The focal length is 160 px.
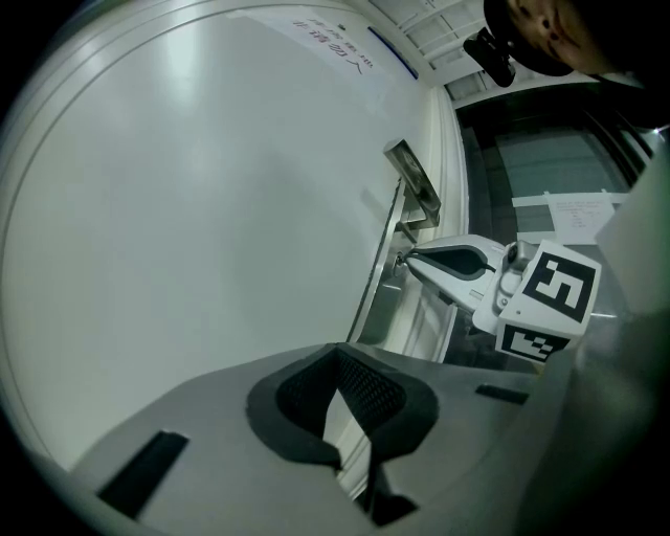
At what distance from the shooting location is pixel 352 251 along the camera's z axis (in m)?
0.186

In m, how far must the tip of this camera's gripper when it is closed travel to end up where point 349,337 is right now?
0.085

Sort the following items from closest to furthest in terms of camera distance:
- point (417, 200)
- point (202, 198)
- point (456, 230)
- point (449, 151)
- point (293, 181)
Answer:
point (202, 198) → point (293, 181) → point (417, 200) → point (456, 230) → point (449, 151)

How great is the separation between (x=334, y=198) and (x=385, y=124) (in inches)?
8.31

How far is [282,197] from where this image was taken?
136 millimetres

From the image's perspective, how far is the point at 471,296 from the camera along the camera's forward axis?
12.8 cm

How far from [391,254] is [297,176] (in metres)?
0.153

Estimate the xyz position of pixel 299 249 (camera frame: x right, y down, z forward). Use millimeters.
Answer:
(-36, -17, 149)

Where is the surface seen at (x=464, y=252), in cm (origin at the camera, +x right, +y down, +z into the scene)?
(14.4, -1.6, 15.0)

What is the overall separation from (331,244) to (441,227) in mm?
236

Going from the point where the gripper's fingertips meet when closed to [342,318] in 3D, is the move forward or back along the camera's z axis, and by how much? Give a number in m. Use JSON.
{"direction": "forward", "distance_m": 0.072}

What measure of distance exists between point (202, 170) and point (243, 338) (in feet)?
0.489

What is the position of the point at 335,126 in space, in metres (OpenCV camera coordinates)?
(-0.002, -0.182, 0.163)

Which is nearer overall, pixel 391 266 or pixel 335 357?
pixel 335 357

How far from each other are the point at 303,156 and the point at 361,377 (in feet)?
0.645

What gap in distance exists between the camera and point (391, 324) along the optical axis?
0.224 meters

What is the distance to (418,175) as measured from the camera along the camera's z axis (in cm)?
14.8

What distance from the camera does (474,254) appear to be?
0.142 metres

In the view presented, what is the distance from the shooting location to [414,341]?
224 mm

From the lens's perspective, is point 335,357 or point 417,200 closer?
point 335,357

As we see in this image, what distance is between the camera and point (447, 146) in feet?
1.096

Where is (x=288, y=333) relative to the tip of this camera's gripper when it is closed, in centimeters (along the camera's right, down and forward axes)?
(-5.6, 1.2, 3.5)

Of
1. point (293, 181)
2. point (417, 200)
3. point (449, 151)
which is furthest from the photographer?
point (449, 151)

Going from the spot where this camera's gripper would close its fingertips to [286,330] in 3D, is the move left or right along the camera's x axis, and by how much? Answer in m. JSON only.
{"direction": "left", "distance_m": 0.057}

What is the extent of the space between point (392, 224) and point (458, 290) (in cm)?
12.4

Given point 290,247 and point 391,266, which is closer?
point 290,247

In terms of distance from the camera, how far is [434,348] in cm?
24.4
